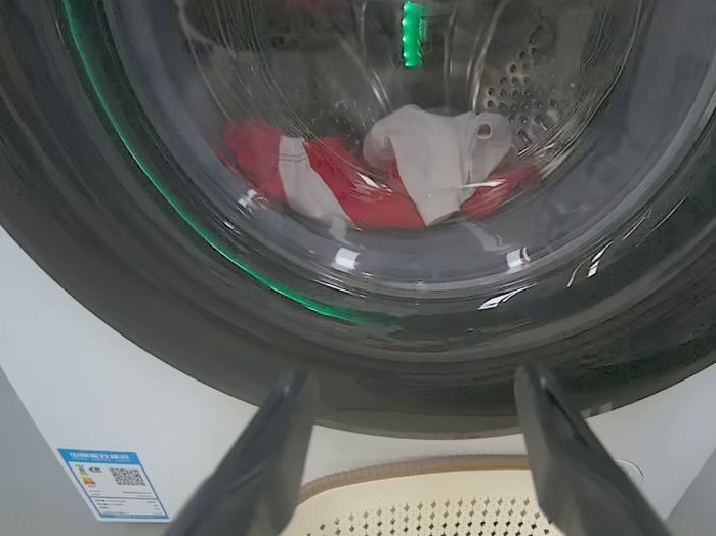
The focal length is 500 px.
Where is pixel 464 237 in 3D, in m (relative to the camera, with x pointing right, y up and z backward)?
(0.075, 0.021, -0.344)

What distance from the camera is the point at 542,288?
0.298m

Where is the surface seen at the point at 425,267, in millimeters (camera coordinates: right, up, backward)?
(45, 0, -328)

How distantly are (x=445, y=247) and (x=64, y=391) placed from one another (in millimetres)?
298

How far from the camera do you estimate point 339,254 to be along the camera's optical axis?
332mm

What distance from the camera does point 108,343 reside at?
358 mm

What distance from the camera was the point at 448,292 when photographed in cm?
31.6

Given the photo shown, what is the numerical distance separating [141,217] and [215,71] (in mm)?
104

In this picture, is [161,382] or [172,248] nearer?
[172,248]

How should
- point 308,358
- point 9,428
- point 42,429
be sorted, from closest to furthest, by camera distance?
point 308,358 → point 42,429 → point 9,428

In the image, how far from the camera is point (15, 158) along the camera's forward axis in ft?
0.860

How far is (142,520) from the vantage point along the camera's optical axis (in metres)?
0.487

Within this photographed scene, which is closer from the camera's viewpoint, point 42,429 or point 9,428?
point 42,429

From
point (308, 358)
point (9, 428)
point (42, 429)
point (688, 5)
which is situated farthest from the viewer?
point (9, 428)

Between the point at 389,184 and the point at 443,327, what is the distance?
119 millimetres

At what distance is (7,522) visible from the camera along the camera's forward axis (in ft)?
1.666

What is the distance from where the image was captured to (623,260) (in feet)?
0.904

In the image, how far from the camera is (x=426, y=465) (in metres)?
0.403

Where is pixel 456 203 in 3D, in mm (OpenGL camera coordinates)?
(73, 48, -366)

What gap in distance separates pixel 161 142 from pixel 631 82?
0.268m

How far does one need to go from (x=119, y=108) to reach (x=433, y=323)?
20.5cm

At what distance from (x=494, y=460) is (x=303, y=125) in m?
0.304
